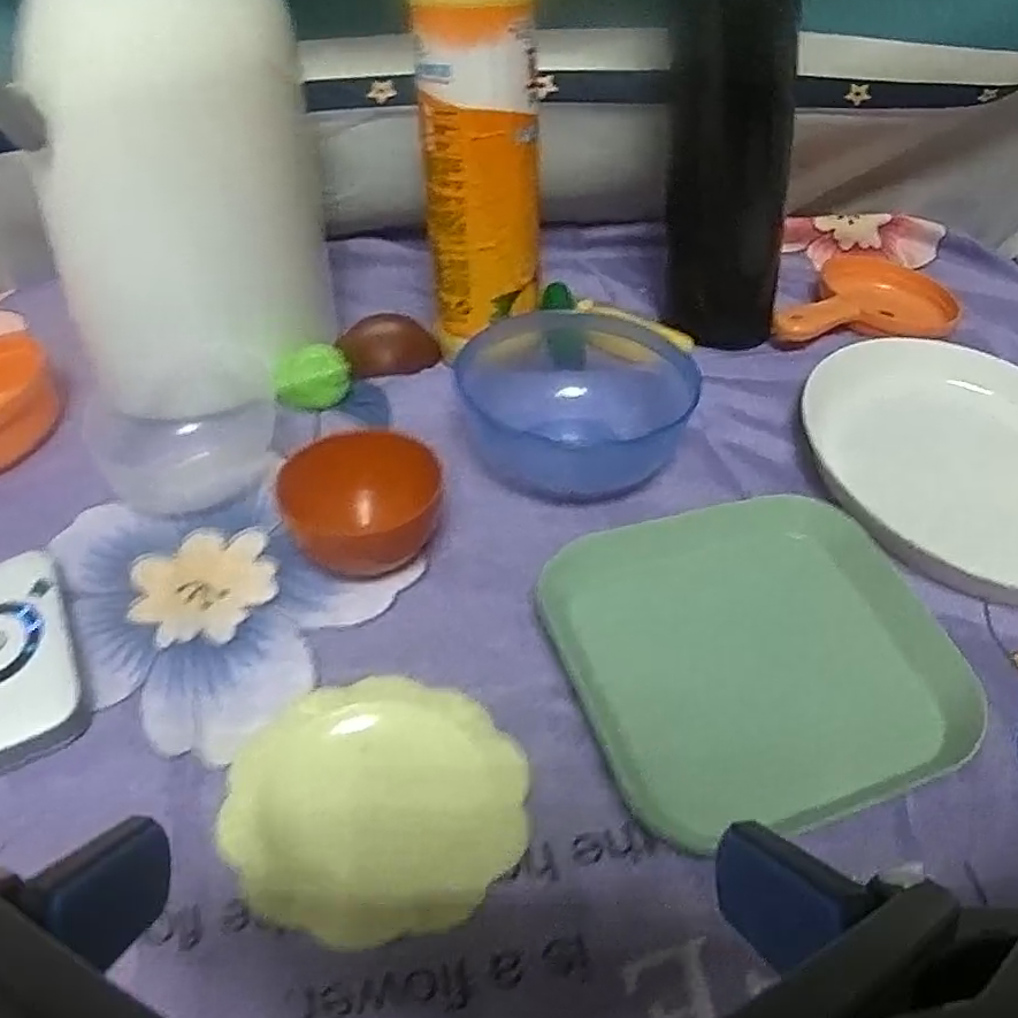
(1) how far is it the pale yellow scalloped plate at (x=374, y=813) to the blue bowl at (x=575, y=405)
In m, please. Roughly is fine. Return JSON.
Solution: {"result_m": 0.22}
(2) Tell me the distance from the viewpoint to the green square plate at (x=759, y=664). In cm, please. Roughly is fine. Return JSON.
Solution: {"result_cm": 28}
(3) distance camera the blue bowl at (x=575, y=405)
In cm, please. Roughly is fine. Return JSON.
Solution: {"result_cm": 39}
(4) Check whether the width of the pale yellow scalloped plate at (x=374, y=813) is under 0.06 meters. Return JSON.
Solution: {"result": false}
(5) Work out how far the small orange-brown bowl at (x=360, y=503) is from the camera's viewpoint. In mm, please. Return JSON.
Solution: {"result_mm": 333}
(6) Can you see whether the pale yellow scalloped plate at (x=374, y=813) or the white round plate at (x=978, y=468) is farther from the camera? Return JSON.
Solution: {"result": "white round plate"}
